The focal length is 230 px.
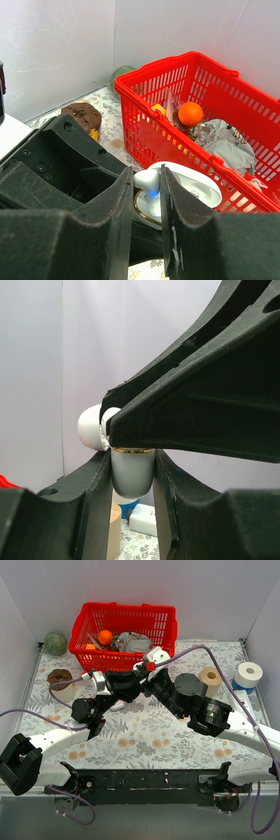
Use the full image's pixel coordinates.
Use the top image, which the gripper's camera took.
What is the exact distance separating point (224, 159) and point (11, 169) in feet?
1.632

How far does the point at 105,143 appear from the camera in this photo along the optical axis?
711 millimetres

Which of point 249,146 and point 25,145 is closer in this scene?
point 25,145

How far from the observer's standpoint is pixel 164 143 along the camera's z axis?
50.6 centimetres

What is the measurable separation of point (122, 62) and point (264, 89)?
537mm

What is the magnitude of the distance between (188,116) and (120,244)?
64.6 centimetres

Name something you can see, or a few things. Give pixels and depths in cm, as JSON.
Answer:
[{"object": "tiny glossy white plastic earbud", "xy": [150, 186], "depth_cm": 14.6}]

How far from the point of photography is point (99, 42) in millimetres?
832

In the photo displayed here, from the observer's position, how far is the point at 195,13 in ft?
2.065

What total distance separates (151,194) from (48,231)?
0.119 m

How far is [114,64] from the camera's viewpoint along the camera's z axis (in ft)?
3.105

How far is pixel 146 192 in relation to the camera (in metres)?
0.149

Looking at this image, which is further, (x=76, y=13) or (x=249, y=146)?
(x=76, y=13)

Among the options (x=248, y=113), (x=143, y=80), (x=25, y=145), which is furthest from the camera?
(x=248, y=113)

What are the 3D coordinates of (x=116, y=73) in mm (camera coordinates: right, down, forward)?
(-79, -229, 801)

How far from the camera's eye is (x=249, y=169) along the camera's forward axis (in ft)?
1.837

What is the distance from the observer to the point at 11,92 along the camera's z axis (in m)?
0.694

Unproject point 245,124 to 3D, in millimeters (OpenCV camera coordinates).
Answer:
(302, -44, 642)
